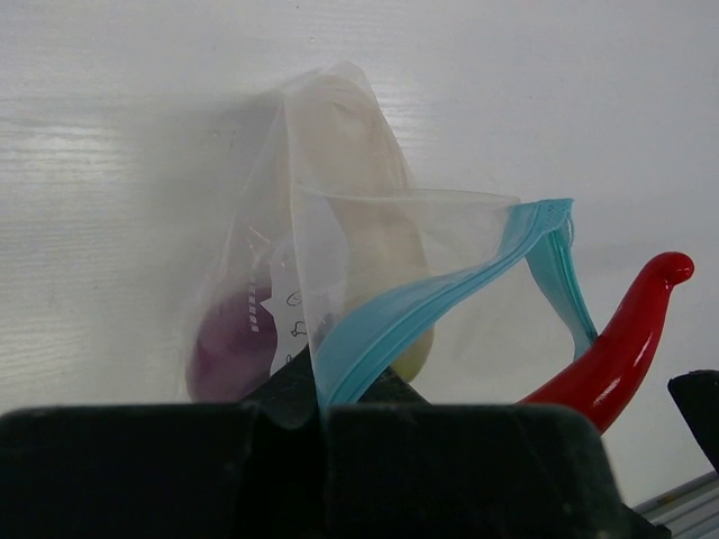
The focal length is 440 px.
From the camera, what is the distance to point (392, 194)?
25.1cm

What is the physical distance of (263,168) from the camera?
218 millimetres

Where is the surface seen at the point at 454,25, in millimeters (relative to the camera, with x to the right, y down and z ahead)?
(51, -139, 241)

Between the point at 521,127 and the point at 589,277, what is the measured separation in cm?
13.6

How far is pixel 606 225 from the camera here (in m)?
0.329

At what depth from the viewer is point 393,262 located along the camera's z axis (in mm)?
255

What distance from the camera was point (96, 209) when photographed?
0.196 metres

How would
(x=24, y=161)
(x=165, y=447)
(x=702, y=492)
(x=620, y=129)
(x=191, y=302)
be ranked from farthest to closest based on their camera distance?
(x=702, y=492) → (x=620, y=129) → (x=191, y=302) → (x=24, y=161) → (x=165, y=447)

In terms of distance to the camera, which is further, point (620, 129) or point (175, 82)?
point (620, 129)

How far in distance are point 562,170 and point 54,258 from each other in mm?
300

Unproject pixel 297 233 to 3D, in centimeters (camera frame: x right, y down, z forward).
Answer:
(-3.4, -2.2, 22.7)

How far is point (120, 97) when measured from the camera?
0.620 ft

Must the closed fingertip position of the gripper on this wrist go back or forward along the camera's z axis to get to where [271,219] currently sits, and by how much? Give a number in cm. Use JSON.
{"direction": "forward", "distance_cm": 7.4}

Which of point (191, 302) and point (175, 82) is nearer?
point (175, 82)

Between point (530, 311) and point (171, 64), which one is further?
point (530, 311)

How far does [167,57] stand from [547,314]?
29.3 cm

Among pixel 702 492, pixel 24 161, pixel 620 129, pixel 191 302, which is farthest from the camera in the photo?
pixel 702 492

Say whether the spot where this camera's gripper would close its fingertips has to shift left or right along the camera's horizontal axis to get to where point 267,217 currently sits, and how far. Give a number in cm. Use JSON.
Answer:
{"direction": "left", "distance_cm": 4.2}

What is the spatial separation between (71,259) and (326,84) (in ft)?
0.481

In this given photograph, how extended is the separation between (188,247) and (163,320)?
0.039 m

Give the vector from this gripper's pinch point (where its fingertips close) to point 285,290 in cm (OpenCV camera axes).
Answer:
(-3.4, -0.9, 7.7)

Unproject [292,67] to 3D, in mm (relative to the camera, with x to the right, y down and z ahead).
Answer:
(-34, -102, 214)

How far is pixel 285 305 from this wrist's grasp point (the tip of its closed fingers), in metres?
0.084

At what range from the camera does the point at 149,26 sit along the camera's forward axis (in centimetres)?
18.7

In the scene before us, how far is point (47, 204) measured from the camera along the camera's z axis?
0.188 m

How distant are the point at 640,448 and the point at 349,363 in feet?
1.520

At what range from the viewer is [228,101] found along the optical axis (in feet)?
0.676
